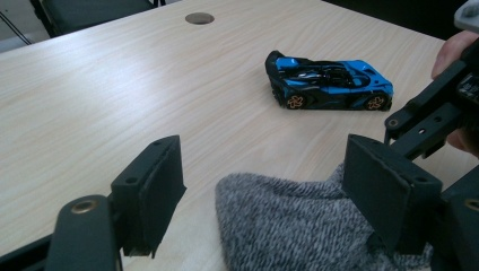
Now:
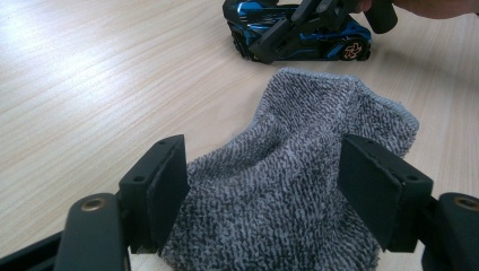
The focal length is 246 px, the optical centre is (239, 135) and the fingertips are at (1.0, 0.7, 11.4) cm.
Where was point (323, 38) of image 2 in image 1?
[349, 93]
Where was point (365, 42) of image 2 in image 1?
[387, 96]
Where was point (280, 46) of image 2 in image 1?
[312, 99]
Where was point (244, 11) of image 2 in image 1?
[283, 68]
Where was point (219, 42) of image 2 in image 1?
[262, 89]
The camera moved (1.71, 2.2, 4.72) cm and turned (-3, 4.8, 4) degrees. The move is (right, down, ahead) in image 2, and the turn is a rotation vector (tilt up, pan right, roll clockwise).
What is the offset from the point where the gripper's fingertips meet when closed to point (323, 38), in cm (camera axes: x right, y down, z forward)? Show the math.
Match in image 1: (349, 93)
Lens distortion: small
With the camera's turn undone = (349, 93) rotated by (3, -4.8, -4) degrees = (323, 74)
Shift in y = 74 - 38 = 36 px
Pixels from centre = 74 - 135 = -61 px
Depth = (focal length * move down - pixels from centre * move ahead) / shift = (246 * 2.2 - (-61) * 4.72) / 36 = (541.2 - (-287.92)) / 36 = 829.12 / 36 = 23.0 cm
Right of the camera = (x - centre x) * depth / focal length = (323 - 239) * 23.0 / 246 = 7.9 cm
Down from the camera = (y - centre y) * depth / focal length = (38 - 135) * 23.0 / 246 = -9.1 cm
Offset = (right, down, depth) - fingertips = (7.9, -9.1, 23.0) - (1.0, 0.7, 11.4) = (6.9, -9.8, 11.6) cm
Between the fingers? no
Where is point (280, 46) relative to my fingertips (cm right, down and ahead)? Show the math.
Match in image 1: (312, 99)
Lens distortion: small
With the camera's turn undone = (312, 99) rotated by (3, -4.8, -4) degrees = (288, 82)
Shift in y = 82 - 46 = 36 px
Pixels from centre = 82 - 135 = -53 px
Depth = (focal length * move down - pixels from centre * move ahead) / shift = (246 * 2.2 - (-53) * 4.72) / 36 = (541.2 - (-250.16)) / 36 = 791.36 / 36 = 22.0 cm
Right of the camera = (x - centre x) * depth / focal length = (280 - 239) * 22.0 / 246 = 3.7 cm
Down from the camera = (y - centre y) * depth / focal length = (46 - 135) * 22.0 / 246 = -8.0 cm
Offset = (right, down, depth) - fingertips = (3.7, -8.0, 22.0) - (1.0, 0.7, 11.4) = (2.7, -8.7, 10.6) cm
Between the fingers? no
